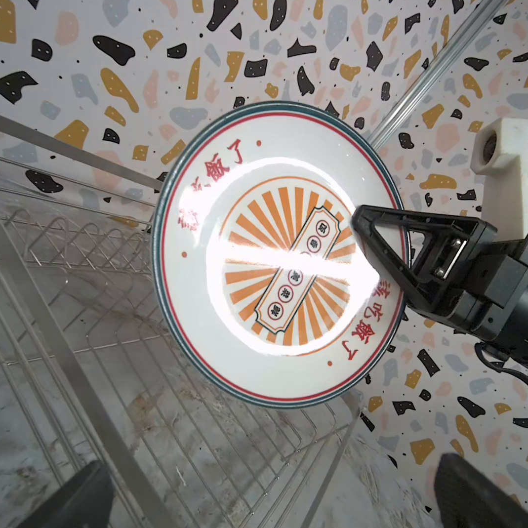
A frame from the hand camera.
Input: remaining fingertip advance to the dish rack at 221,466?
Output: 16.9 cm
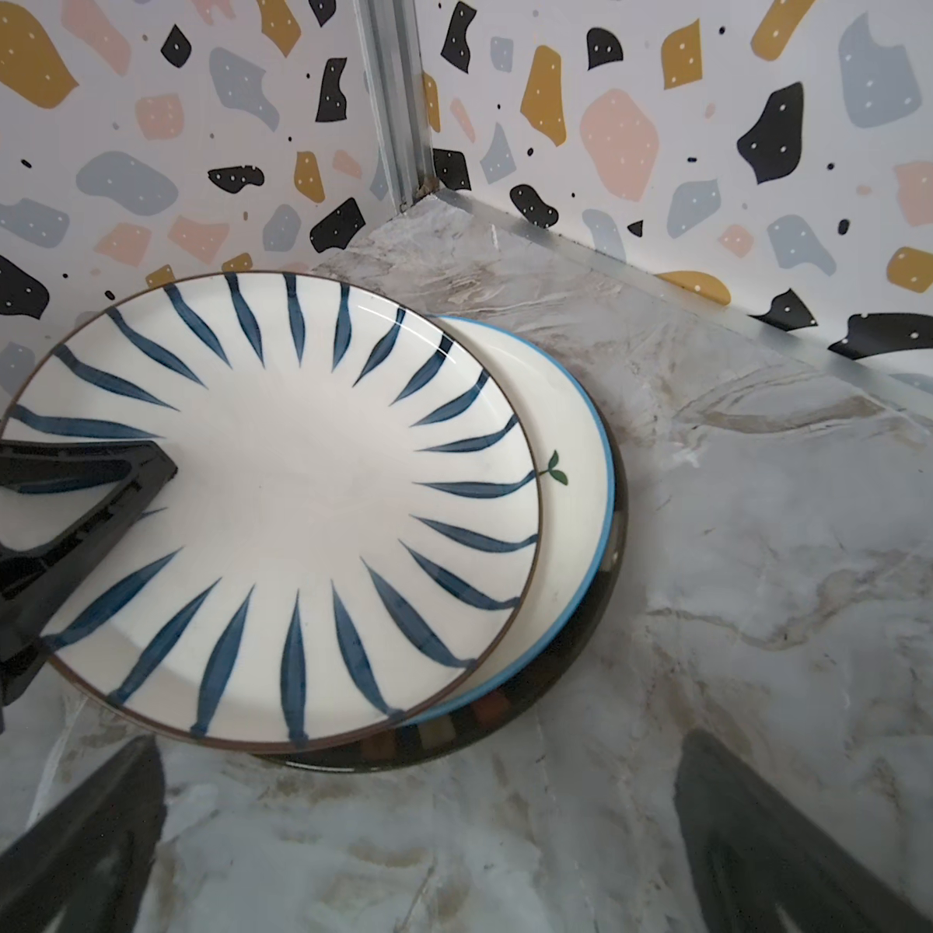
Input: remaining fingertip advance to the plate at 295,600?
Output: 9.5 cm
